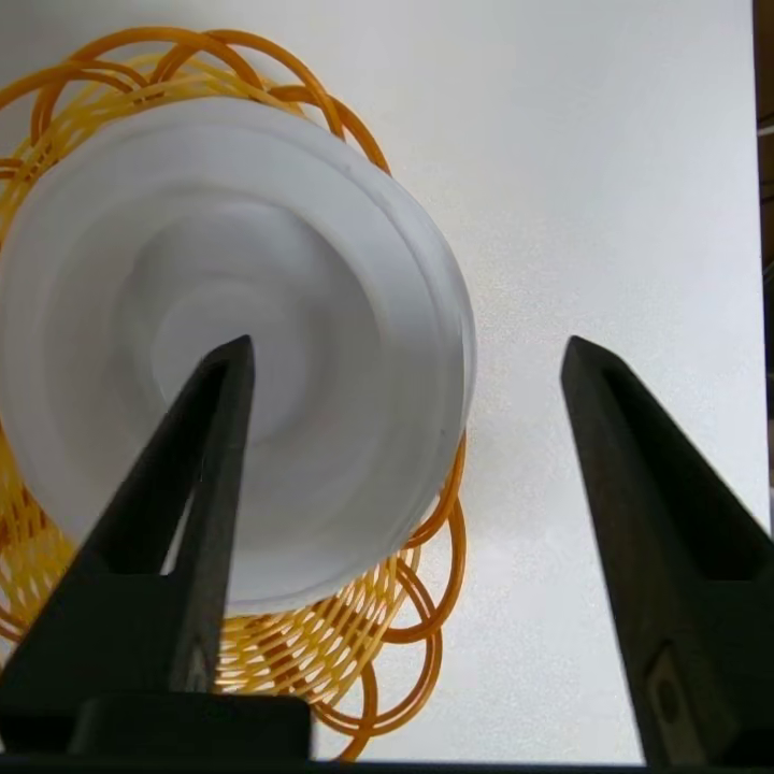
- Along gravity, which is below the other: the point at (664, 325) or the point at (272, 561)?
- the point at (664, 325)
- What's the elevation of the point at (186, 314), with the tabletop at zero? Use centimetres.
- 6.3 cm
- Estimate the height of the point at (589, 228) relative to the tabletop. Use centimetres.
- 0.0 cm
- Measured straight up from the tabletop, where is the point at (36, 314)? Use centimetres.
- 6.6 cm
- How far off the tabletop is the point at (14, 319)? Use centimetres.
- 6.5 cm
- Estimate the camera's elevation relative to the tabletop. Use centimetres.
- 22.1 cm
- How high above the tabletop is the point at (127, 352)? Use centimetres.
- 6.0 cm
